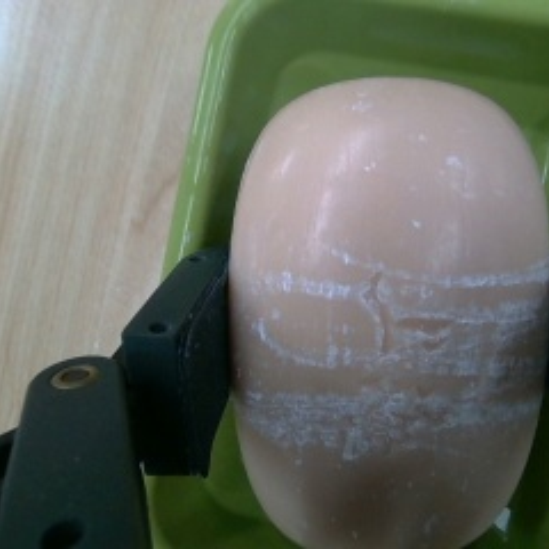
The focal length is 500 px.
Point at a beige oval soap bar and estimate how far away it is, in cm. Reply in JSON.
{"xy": [392, 266], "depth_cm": 6.7}
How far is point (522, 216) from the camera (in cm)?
7.2
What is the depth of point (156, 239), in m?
0.13
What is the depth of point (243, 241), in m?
0.07
